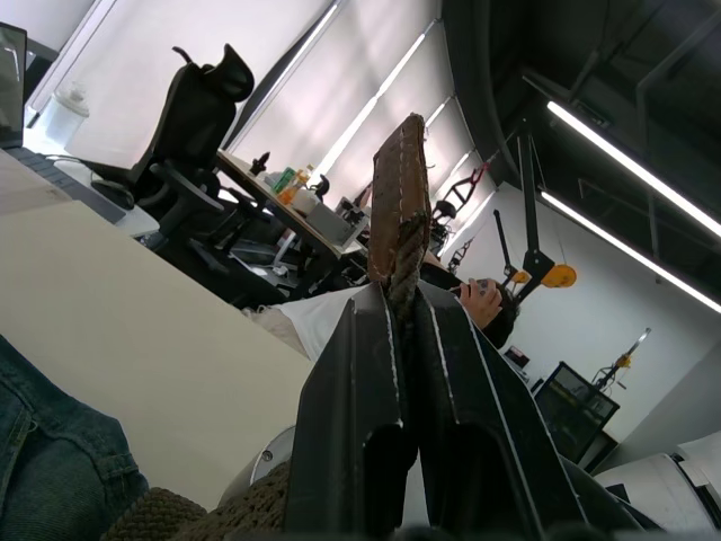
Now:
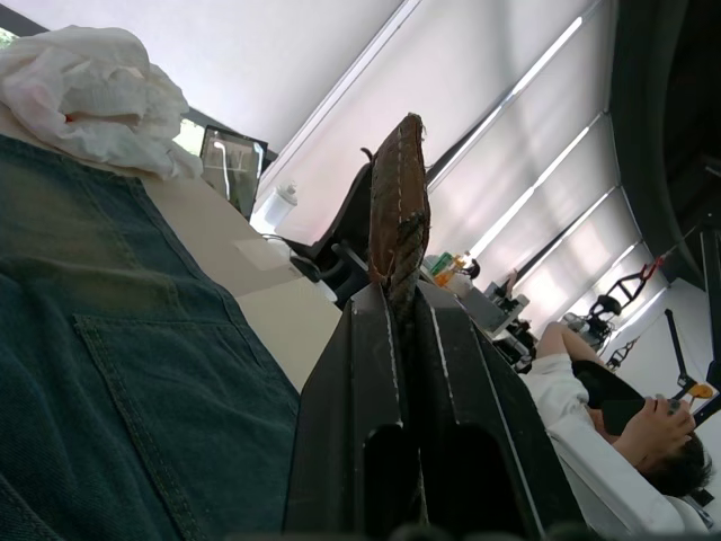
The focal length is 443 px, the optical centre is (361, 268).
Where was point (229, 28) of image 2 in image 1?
out of view
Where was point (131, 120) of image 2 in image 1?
out of view
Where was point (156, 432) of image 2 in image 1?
out of view
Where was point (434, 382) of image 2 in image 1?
on the gripper
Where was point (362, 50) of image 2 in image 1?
out of view
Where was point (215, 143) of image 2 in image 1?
out of view
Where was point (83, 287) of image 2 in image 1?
out of view
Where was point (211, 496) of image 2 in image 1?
out of view
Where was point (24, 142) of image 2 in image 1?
out of view
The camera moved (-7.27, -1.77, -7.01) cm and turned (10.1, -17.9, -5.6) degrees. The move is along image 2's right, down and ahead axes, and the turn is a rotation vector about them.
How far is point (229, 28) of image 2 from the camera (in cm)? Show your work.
Same point in image 1: out of view, so can't triangulate
Depth ≈ 96.9 cm
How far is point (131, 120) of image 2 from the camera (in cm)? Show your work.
Same point in image 1: out of view, so can't triangulate
Depth ≈ 47.8 cm
